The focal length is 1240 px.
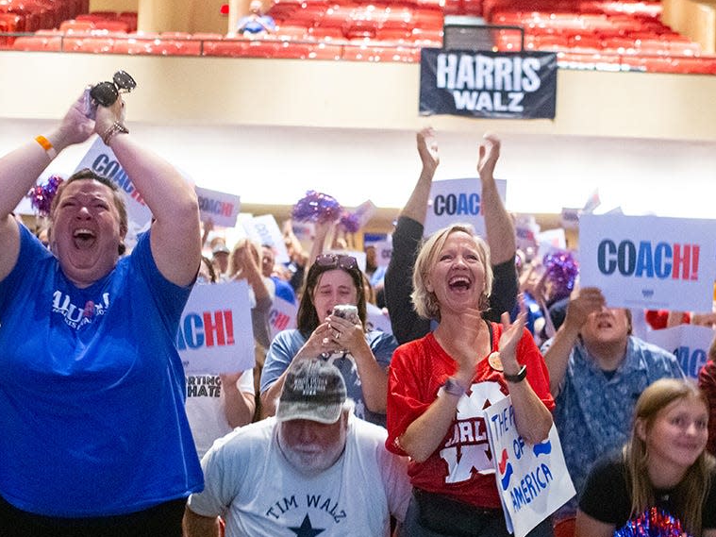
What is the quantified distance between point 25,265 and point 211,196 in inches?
147

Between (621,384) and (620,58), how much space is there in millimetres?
9026

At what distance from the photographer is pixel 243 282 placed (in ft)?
14.6

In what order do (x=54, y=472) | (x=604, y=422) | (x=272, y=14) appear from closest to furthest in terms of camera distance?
(x=54, y=472) → (x=604, y=422) → (x=272, y=14)

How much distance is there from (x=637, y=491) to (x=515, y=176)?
10.4 meters

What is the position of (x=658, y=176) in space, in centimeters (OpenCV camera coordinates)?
(321, -99, 1336)

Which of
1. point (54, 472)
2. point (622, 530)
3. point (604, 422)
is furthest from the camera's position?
point (604, 422)

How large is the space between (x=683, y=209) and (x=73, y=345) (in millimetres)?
11654

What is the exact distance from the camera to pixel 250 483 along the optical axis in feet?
10.5

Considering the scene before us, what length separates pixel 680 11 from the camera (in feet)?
54.4

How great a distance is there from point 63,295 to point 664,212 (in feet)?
38.3

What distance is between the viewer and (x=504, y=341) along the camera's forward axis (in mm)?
2984

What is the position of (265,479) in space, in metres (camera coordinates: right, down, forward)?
(-0.24, 0.55, 3.20)

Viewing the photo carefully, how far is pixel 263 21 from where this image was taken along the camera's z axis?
1366cm

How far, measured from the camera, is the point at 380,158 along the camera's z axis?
13.2m

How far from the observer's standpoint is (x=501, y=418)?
301 cm

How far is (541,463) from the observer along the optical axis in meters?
3.10

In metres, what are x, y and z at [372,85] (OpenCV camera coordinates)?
(0.14, -1.82, 12.33)

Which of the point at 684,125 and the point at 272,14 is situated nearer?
the point at 684,125

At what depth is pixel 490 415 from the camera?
9.82 feet

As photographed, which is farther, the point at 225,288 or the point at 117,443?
the point at 225,288

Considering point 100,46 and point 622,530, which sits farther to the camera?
point 100,46

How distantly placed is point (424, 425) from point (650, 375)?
1337mm
